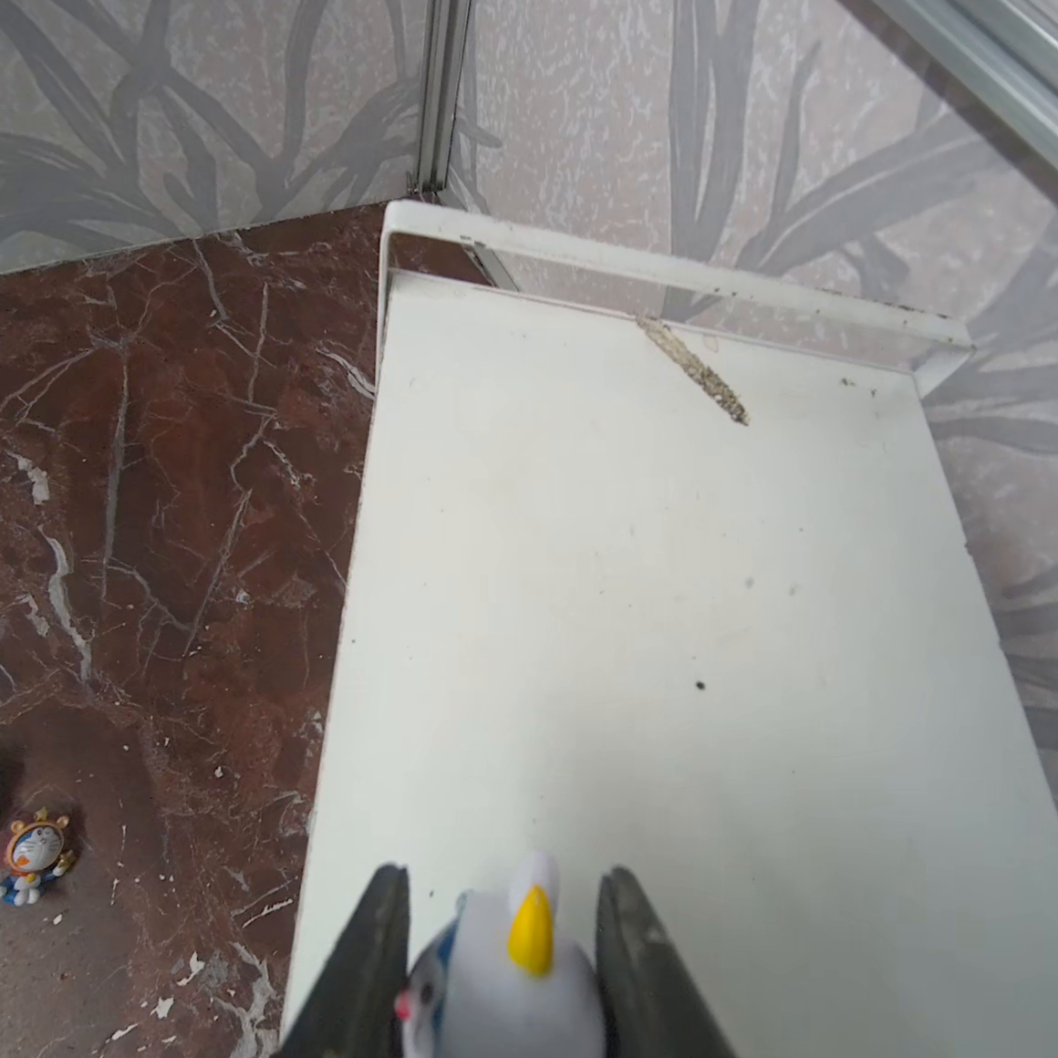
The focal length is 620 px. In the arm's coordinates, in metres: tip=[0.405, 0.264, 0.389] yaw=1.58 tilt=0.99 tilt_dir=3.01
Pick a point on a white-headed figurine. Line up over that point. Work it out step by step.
White-headed figurine: at (496, 1006)
Going straight down, the gripper lands at: (488, 893)
Error right in the picture ≈ -0.002 m
Error up in the picture ≈ -0.011 m
Picture right, in the arm's axes = (cos(yaw), sin(yaw)) = (cos(1.58), sin(1.58)) = (-0.009, 1.000)
Picture up, in the arm's axes = (-sin(yaw), cos(yaw)) = (-1.000, -0.009)
Move = error right · picture right + error up · picture up = -0.002 · (-0.009, 1.000) + (-0.011) · (-1.000, -0.009) = (0.011, -0.002) m
Target = tip + move = (0.405, 0.264) + (0.011, -0.002) = (0.416, 0.262) m
Length of the move = √(0.011² + (-0.002)²) = 0.011 m
Lined up to begin with (within 0.02 m)? 0.011 < 0.02, so yes
